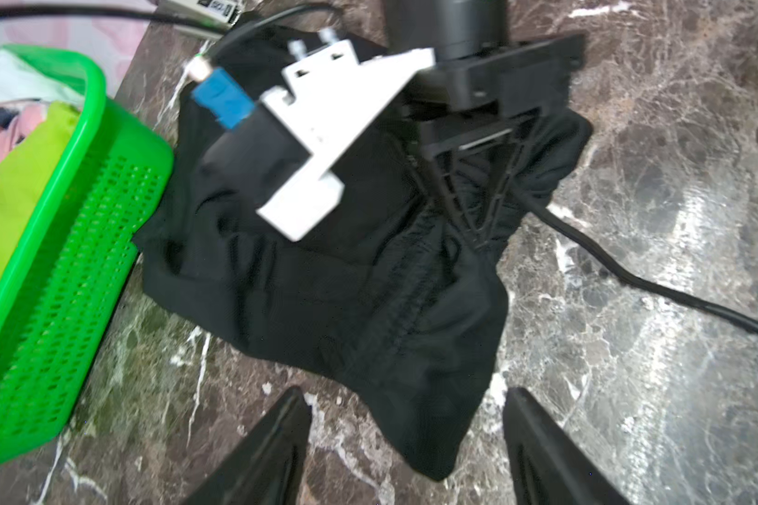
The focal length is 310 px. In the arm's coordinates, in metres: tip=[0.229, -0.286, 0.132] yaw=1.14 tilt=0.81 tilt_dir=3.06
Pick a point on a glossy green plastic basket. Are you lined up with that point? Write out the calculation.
Glossy green plastic basket: pixel (52, 304)
Going straight down, the gripper lands at: (469, 361)
Gap right in the picture: about -0.338 m
Gap up in the picture: about 0.037 m
Picture right, in the arm's axes = (cos(yaw), sin(yaw)) = (cos(1.14), sin(1.14)) = (0.418, 0.909)
Picture up, in the arm's axes = (-sin(yaw), cos(yaw)) = (-0.909, 0.418)
Move = gap right * picture right + gap up * picture up = -0.338 * (0.418, 0.909) + 0.037 * (-0.909, 0.418) = (-0.175, -0.292) m
Target = tip + move = (0.229, -0.286) + (-0.175, -0.292) = (0.054, -0.578) m
Length of the move = sqrt((-0.175)^2 + (-0.292)^2) = 0.340 m
Lined up (within 0.02 m)? 0.340 >= 0.02, so no
